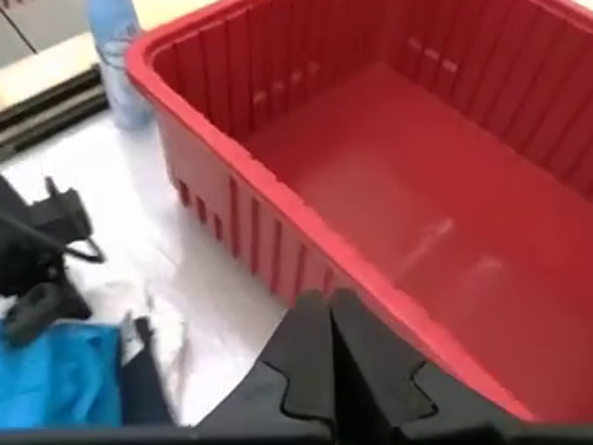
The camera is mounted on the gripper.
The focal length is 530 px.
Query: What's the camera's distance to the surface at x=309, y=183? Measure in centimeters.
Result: 69
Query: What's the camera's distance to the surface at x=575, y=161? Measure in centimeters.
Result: 68
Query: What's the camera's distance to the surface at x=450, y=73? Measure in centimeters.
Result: 77
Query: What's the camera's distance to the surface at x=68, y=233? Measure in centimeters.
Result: 51
